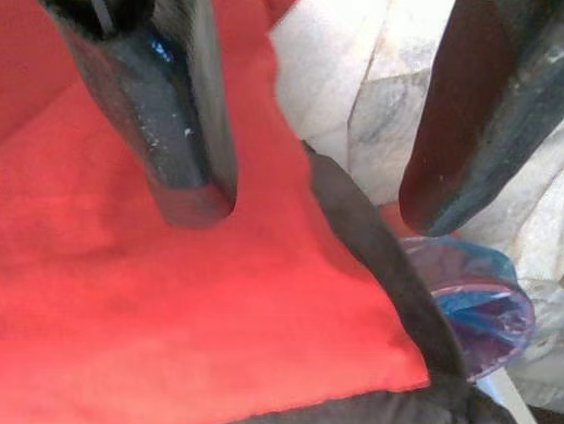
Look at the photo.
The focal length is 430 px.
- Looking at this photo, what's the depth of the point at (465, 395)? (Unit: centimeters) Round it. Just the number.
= 29
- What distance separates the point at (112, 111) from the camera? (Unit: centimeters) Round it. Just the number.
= 6
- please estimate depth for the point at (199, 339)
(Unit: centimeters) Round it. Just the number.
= 20
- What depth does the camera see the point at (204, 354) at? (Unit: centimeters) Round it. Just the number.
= 20
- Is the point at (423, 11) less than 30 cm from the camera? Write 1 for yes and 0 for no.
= 0
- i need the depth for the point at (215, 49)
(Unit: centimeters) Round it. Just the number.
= 7
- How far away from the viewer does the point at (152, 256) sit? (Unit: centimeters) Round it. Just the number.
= 21
